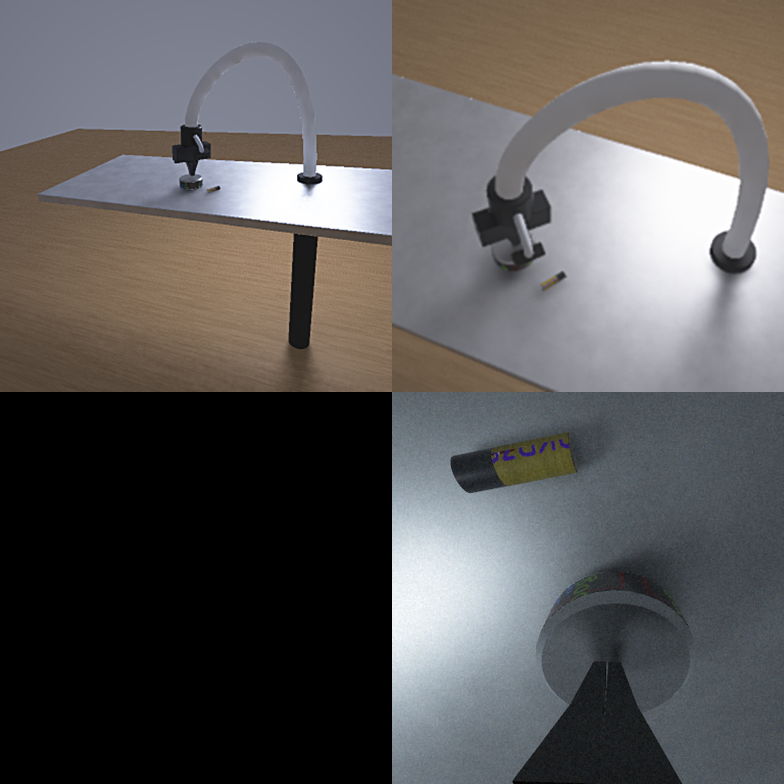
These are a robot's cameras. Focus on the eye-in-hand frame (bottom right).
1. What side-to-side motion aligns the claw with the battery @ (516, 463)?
To line the gripper up with the battery @ (516, 463), it needs to move 1.4 in to the left.
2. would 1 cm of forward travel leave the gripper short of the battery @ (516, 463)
yes
